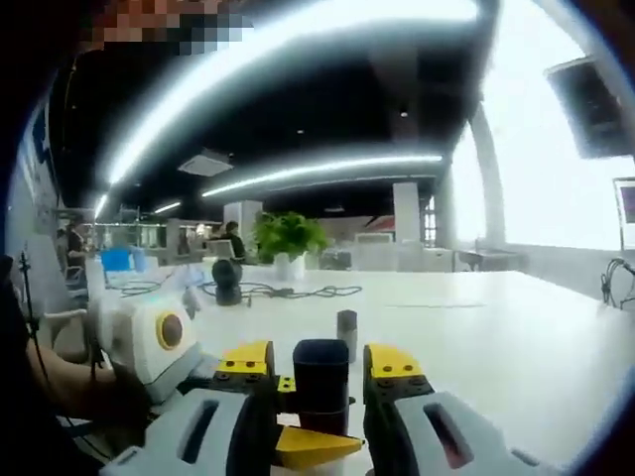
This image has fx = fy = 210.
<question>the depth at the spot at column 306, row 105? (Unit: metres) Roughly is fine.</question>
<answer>2.27</answer>
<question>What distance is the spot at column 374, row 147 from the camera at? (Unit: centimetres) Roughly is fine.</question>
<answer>344</answer>
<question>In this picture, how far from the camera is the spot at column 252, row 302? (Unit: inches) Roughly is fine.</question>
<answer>23</answer>
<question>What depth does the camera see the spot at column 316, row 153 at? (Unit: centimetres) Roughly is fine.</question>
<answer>366</answer>
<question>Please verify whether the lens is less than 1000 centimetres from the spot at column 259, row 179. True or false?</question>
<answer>True</answer>
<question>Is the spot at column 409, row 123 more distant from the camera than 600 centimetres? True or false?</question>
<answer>False</answer>
